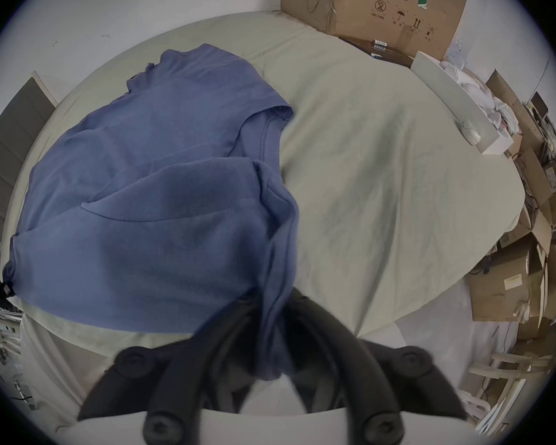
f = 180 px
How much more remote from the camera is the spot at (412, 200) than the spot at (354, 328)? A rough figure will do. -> Roughly 0.03 m.
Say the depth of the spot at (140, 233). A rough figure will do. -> Roughly 0.12 m.
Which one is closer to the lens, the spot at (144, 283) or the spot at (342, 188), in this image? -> The spot at (144, 283).
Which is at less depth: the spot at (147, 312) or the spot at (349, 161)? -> The spot at (147, 312).
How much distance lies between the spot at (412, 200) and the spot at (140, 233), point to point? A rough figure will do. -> Roughly 0.24 m.
